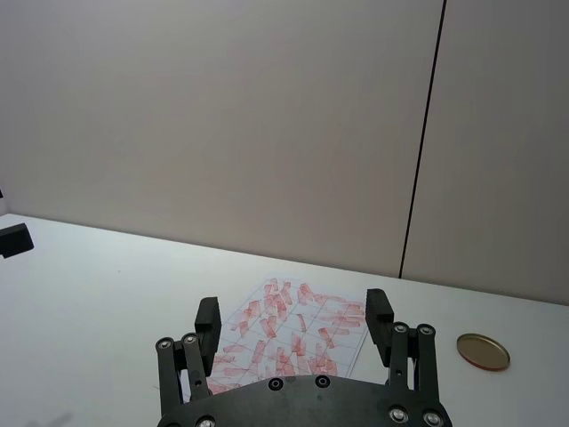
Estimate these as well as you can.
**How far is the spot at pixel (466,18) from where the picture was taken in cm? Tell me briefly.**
Approximately 47.8 cm.

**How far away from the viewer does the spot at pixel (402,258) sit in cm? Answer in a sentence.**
I'd estimate 63.8 cm.

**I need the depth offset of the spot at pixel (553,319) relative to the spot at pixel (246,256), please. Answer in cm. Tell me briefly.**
-17.5 cm, approximately.

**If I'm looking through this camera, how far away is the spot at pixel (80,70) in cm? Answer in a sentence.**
Its depth is about 69.9 cm.

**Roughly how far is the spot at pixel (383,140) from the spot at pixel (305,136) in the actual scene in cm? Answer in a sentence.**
That's roughly 13.2 cm.

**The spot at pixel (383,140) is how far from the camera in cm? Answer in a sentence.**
The depth is 57.2 cm.

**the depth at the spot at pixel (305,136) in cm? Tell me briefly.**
About 61.0 cm.

